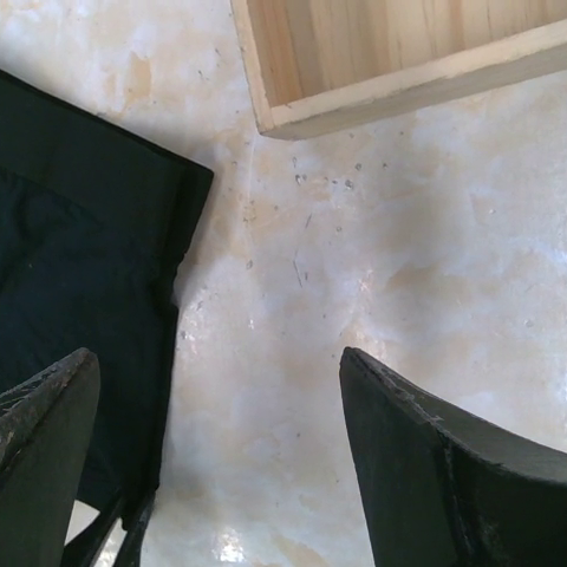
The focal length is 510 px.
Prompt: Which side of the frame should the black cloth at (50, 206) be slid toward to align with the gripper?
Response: right

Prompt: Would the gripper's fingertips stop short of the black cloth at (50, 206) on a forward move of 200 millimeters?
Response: no

